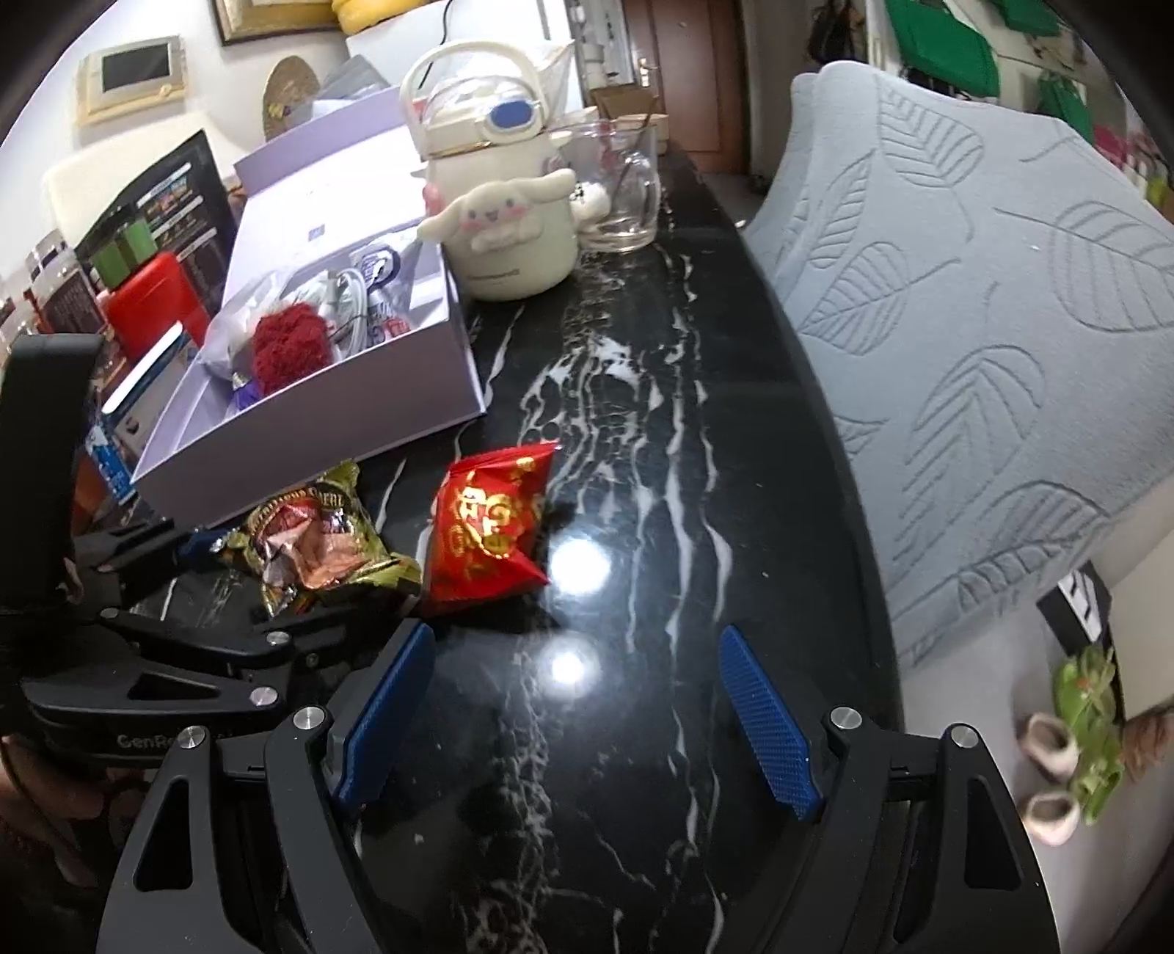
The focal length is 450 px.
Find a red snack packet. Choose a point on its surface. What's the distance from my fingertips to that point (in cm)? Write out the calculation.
Where the fingertips would meet: at (581, 625), depth ≈ 12.9 cm
Red snack packet: at (491, 498), depth ≈ 15.7 cm
Ahead = object depth − fingertip depth = 15.7 − 12.9 = 2.8 cm
Right of the fingertips ≈ -3.1 cm
Down from the fingertips ≈ -3.7 cm
Total distance = √(ahead² + right² + down²) = √(2.8² + (-3.1)² + (-3.7)²) = 5.6 cm
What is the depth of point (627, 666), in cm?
14.4
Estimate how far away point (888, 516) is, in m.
0.24
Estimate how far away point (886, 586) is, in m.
0.23
